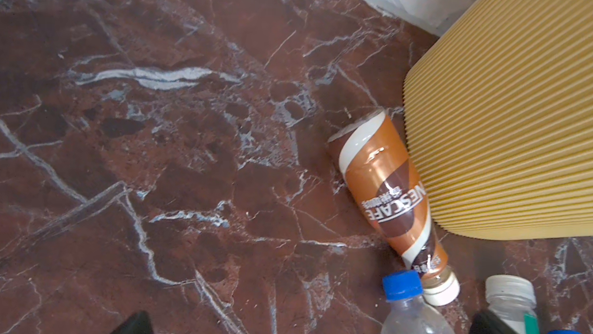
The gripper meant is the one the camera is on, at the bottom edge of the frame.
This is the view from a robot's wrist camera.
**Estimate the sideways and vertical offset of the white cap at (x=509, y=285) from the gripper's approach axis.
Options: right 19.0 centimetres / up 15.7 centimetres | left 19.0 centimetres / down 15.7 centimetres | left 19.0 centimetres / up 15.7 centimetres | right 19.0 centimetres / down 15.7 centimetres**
right 19.0 centimetres / down 15.7 centimetres

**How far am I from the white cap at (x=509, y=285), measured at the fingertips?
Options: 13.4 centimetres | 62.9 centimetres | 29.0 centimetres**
29.0 centimetres

